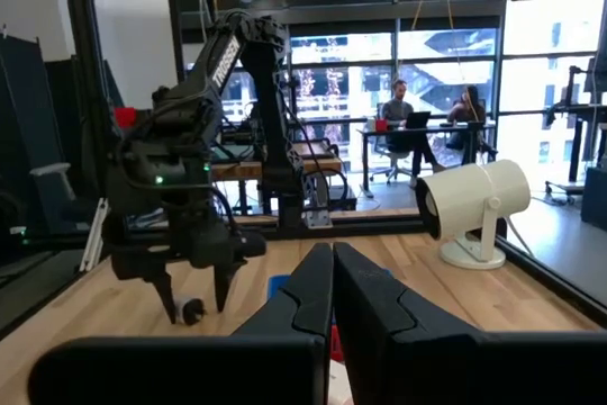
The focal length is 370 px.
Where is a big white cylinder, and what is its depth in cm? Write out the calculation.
Pixel: (468, 185)
Edges: (428, 208), (527, 182)
Size in the image = sqrt((527 - 428)^2 + (208 - 182)^2) = 102 px
Real size ≈ 15.3 cm
Distance = focal length * real size / size in the image = 370 * 15.3 / 102 = 55.5 cm
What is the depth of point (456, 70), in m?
4.165
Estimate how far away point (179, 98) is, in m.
0.444
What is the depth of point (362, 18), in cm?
405.2
